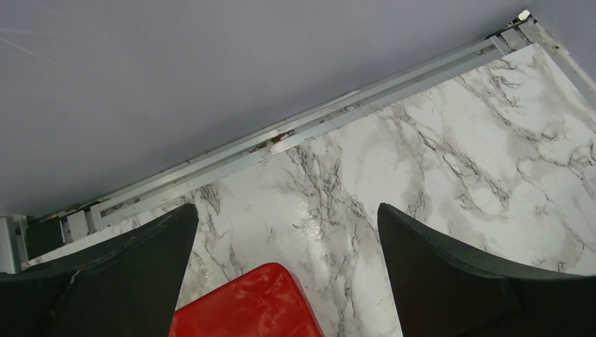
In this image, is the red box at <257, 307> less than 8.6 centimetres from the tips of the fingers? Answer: No
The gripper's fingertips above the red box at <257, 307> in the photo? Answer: Yes
